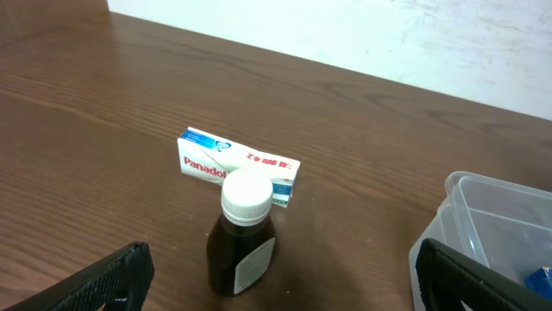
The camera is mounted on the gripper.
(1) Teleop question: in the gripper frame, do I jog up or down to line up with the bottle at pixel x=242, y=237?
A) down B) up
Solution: A)
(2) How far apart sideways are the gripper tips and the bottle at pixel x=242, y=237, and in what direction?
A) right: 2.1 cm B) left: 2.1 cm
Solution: B)
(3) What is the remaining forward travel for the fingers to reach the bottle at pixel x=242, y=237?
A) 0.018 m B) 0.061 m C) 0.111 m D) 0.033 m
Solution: B)
